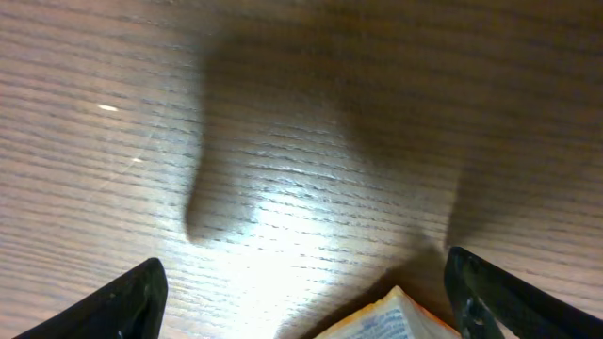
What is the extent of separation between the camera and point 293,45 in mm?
82

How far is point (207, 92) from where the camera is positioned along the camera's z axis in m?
0.089

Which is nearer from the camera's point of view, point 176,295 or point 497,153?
point 497,153

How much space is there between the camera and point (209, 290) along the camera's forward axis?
119 mm

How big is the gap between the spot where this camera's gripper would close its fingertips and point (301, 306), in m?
0.030

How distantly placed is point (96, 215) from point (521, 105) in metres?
0.141

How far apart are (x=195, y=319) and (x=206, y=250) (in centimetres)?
3.8

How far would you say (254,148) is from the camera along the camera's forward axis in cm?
9.4

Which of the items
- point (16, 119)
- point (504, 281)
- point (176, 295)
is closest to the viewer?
point (504, 281)

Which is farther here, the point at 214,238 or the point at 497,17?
the point at 214,238

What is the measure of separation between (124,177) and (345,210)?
0.244 feet

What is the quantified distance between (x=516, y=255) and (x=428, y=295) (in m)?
0.032

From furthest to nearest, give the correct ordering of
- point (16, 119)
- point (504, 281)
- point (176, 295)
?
point (176, 295) → point (16, 119) → point (504, 281)

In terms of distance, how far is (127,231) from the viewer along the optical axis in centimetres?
11.1

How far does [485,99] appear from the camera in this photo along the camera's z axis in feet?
0.273

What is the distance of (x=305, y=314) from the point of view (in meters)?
0.120

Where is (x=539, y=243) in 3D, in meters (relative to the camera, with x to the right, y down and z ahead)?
(0.079, 0.025, 0.099)

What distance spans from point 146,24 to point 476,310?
0.120m

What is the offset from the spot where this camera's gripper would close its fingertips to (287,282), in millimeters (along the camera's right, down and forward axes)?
(-4, 8, 19)

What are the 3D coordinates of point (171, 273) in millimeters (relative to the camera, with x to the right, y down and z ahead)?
(-49, 41, 117)

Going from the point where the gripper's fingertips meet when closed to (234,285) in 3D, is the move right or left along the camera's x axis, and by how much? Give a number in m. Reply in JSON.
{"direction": "left", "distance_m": 0.025}

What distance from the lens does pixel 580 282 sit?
0.104 metres

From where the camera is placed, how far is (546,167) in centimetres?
8.9

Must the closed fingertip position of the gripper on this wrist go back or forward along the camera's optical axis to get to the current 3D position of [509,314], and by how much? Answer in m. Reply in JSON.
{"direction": "back", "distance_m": 0.024}

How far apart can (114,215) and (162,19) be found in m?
0.070

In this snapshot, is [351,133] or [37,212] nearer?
[351,133]

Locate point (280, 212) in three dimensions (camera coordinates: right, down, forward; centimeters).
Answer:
(-0.6, 1.5, 10.2)
